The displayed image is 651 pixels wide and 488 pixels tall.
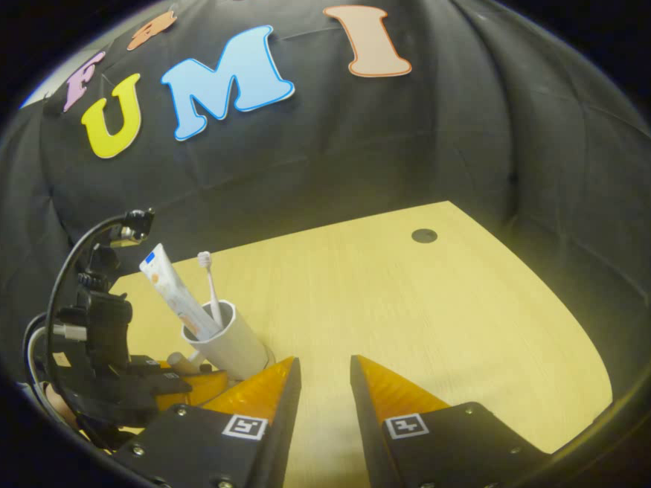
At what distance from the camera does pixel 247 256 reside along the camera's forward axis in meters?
0.571

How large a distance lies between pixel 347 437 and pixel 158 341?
1.278ft

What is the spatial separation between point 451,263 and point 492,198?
1.104 feet

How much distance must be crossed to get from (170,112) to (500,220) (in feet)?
3.282

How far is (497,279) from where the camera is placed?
0.314 metres

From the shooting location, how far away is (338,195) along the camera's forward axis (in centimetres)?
58.0

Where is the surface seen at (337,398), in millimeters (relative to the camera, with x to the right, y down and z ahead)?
(13, 195, 215)

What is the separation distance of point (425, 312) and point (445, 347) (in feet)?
0.229

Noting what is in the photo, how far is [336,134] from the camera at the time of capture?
0.494 metres

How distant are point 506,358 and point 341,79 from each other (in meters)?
0.639

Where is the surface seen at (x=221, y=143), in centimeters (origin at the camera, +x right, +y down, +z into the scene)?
(-26.4, -29.4, 51.8)

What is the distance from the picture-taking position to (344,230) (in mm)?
572

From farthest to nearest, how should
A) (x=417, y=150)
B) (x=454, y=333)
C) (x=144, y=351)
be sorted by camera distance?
(x=417, y=150), (x=144, y=351), (x=454, y=333)

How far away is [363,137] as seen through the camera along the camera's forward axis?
1.632 ft

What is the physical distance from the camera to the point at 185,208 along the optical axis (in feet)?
2.041

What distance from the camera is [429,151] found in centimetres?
51.3

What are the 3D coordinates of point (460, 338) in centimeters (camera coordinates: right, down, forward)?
(17.3, 13.4, 24.9)

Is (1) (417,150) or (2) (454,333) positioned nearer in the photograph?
(2) (454,333)

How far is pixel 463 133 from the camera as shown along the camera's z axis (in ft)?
1.518

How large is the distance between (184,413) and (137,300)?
63.0 centimetres

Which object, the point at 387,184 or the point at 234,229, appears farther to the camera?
the point at 234,229

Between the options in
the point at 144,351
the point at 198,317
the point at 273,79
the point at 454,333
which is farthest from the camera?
the point at 273,79
